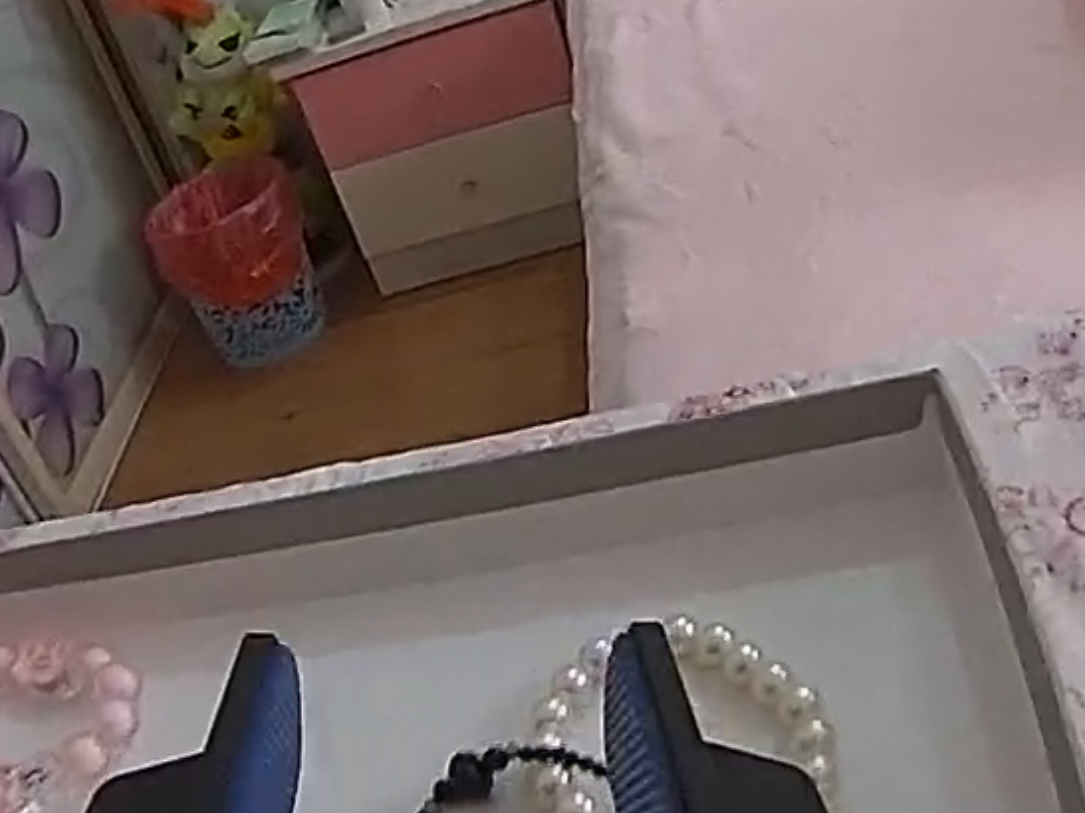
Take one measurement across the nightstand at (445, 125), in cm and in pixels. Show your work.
Physical size ≈ 46.0 cm
Opposite edges: (407, 1), (489, 266)
Size in pixels = √((489 − 407)² + (266 − 1)²) = 277 px
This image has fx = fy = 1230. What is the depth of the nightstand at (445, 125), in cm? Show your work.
Distance from the camera = focal length × physical size ÷ size in pixels = 1230 × 46.0 ÷ 277 = 204.3 cm
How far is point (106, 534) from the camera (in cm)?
33.7
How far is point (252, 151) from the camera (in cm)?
210.8
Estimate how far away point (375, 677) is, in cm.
29.5
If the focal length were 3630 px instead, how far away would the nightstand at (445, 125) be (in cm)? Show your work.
Distance from the camera = focal length × physical size ÷ size in pixels = 3630 × 46.0 ÷ 277 = 602.8 cm
